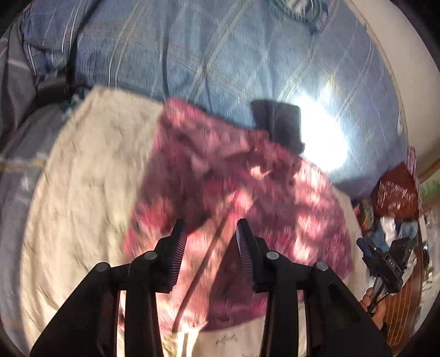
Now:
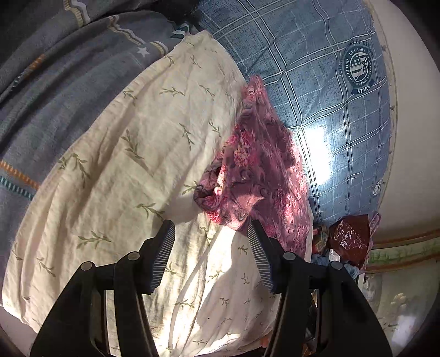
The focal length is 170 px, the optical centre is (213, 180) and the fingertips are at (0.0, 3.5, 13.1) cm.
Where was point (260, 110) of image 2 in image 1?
[195, 141]
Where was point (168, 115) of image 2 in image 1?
[59, 250]
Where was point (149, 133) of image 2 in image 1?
[53, 278]
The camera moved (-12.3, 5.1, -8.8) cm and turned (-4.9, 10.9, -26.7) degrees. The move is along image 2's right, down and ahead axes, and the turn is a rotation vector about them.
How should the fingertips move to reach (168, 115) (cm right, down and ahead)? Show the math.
In image 1: (59, 250)
Lens distortion: too large to triangulate
Depth by eye ~ 16.1 cm
Right of the camera ~ -4.6 cm
Down from the camera ~ -6.7 cm
From the fingertips = (right, down, depth) - fingertips = (-4.6, -6.7, 16.1) - (0.0, 3.5, 13.1) = (-4.6, -10.2, 3.0) cm
Between the fingers? no
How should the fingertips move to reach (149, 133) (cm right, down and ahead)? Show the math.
In image 1: (53, 278)
Lens distortion: too large to triangulate
Depth by eye ~ 14.4 cm
Right of the camera ~ -5.9 cm
Down from the camera ~ -4.3 cm
From the fingertips = (right, down, depth) - fingertips = (-5.9, -4.3, 14.4) - (0.0, 3.5, 13.1) = (-5.9, -7.8, 1.3) cm
Between the fingers? no
